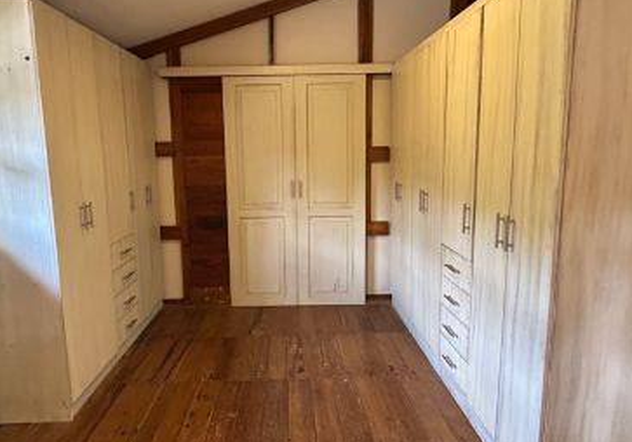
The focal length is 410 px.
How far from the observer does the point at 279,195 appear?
367 centimetres

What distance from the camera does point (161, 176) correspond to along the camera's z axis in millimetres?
3685

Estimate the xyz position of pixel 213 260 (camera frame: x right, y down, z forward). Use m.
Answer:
(-0.99, 0.36, 3.83)

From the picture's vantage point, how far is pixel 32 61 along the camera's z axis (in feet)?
6.23

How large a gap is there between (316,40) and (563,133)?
2624 millimetres

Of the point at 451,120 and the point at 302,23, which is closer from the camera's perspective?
the point at 451,120

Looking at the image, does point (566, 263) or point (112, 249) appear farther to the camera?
point (112, 249)

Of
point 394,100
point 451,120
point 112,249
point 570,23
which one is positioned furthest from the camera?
point 394,100

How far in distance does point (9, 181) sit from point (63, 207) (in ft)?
0.90

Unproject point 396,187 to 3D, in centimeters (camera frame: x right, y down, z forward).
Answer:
(68, -31, 353)

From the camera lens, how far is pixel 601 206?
4.76 feet

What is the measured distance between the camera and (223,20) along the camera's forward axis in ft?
11.2

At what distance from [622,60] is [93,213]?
2661 mm

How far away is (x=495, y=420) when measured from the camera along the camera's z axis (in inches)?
76.6

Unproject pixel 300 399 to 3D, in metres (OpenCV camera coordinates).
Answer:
(-0.10, 1.04, 2.43)

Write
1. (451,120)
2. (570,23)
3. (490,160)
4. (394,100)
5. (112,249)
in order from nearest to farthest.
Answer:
(570,23) → (490,160) → (451,120) → (112,249) → (394,100)

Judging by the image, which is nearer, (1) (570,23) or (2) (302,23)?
(1) (570,23)

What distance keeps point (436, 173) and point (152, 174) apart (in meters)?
2.43

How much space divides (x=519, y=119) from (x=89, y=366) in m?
2.63

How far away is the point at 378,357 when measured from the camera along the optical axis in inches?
115

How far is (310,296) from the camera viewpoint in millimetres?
3825

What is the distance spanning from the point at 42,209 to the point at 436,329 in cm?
238

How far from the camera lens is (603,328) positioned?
1.54 metres
